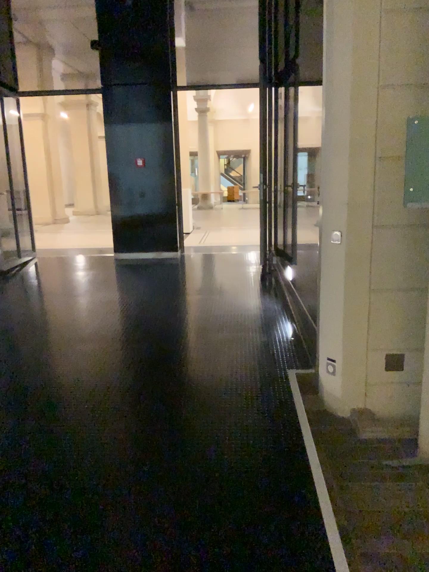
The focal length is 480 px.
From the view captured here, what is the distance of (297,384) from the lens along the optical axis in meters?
3.34

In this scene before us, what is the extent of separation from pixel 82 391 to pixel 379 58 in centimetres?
280

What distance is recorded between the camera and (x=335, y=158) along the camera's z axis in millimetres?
2953

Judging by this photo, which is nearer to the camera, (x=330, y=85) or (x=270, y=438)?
(x=270, y=438)

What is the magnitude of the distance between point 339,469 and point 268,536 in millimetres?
751

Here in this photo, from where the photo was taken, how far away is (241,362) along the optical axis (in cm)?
368

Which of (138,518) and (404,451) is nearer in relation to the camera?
(138,518)

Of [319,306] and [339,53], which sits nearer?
[339,53]

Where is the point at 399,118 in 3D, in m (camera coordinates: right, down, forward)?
(1.08, -0.97, 2.80)

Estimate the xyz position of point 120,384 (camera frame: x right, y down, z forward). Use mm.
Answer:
(-668, 705, 3371)

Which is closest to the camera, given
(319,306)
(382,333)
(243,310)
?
(382,333)

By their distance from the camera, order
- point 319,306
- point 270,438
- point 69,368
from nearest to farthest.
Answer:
point 270,438
point 319,306
point 69,368

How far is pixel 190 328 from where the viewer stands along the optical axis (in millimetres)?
4371

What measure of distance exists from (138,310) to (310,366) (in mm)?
2023

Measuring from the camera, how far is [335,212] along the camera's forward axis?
3.03 meters

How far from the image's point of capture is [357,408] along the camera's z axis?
10.4 ft

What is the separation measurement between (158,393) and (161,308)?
177 centimetres

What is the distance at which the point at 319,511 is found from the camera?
212cm

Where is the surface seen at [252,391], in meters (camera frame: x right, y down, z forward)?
(0.25, 0.72, 3.24)

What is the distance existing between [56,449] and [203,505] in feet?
3.08

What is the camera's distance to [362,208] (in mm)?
2902

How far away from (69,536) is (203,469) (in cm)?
70

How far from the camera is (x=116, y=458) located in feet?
8.39
